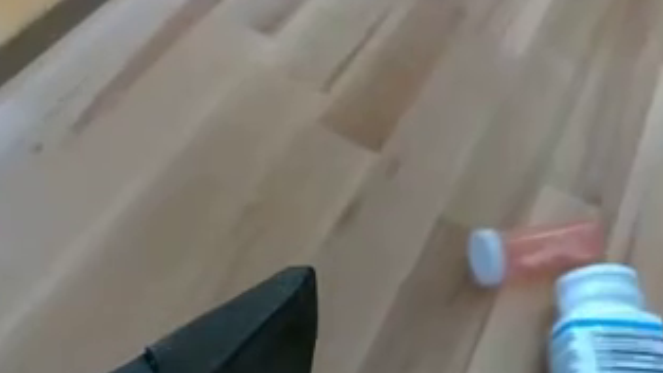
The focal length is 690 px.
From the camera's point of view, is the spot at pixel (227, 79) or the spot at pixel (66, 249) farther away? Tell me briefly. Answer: The spot at pixel (227, 79) is further away.
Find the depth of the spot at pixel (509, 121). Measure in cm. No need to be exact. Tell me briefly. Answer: I'd estimate 39 cm.
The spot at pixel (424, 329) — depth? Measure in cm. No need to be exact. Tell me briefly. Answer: I'd estimate 31 cm.
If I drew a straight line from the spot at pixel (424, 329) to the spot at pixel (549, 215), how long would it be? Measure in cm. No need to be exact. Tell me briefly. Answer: Best guess: 10 cm.
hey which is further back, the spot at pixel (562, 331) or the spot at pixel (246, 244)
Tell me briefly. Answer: My answer is the spot at pixel (246, 244).
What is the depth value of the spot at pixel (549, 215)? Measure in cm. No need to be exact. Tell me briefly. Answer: The spot at pixel (549, 215) sits about 36 cm away.
